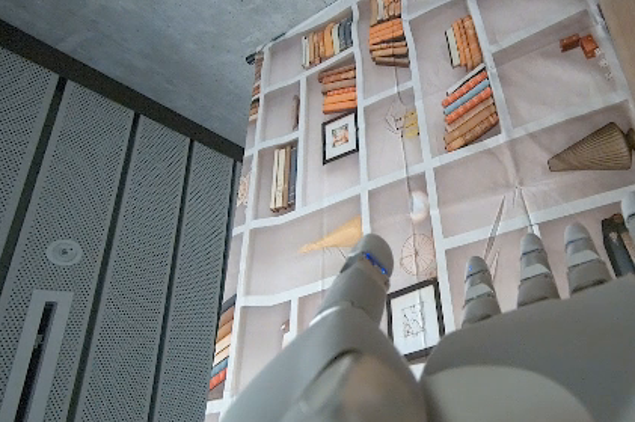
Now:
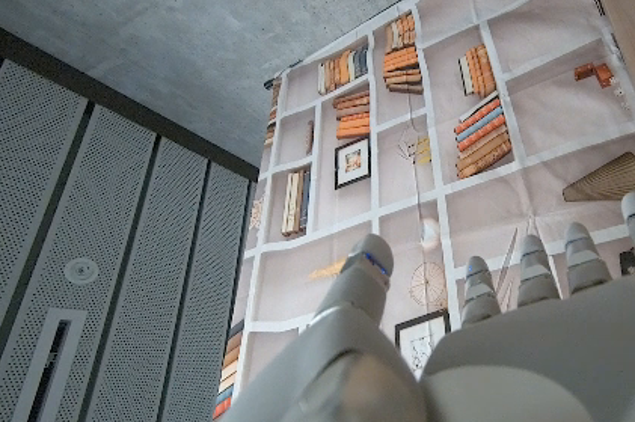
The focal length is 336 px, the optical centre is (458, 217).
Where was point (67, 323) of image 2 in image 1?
[53, 304]
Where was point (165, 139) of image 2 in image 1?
[143, 117]
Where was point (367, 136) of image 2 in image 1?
[354, 110]
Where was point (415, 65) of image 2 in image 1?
[401, 37]
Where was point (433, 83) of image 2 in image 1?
[420, 56]
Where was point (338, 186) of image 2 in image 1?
[326, 160]
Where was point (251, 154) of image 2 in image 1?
[234, 132]
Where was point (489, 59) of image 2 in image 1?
[476, 30]
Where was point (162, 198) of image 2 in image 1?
[144, 178]
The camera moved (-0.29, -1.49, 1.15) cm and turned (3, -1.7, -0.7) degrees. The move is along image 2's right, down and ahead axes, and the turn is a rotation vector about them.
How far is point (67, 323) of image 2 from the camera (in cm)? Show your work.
In image 1: (53, 304)
Lens distortion: small, but non-square pixels can throw off triangulation
Depth by eye ~ 94.3 cm
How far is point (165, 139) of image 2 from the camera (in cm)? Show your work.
In image 1: (143, 117)
Lens distortion: small, but non-square pixels can throw off triangulation
Depth by eye ~ 130.2 cm
